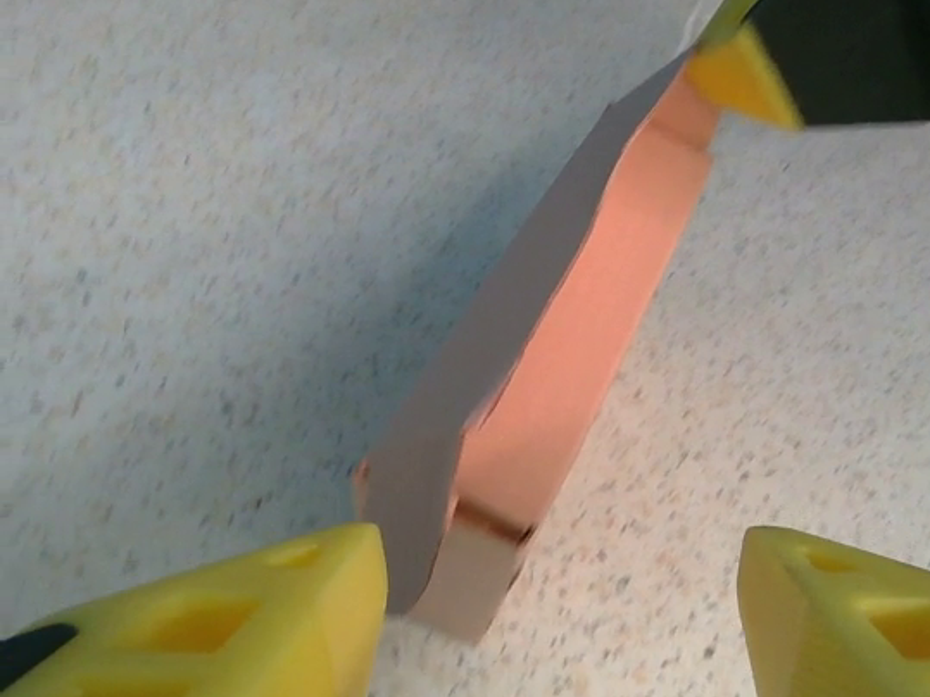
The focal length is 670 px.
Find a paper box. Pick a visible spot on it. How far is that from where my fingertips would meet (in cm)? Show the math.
Where the fingertips would meet: at (561, 559), depth ≈ 9.3 cm
Paper box: at (458, 485), depth ≈ 13.4 cm
Forward = object depth − fingertip depth = 13.4 − 9.3 = 4.1 cm
Right of the fingertips ≈ -2.0 cm
Down from the fingertips ≈ 0.0 cm
Distance = √(forward² + right² + down²) = √(4.1² + (-2.0)² + 0.0²) = 4.6 cm
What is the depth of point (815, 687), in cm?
6.7
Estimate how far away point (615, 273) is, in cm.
17.1
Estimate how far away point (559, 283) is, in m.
0.154
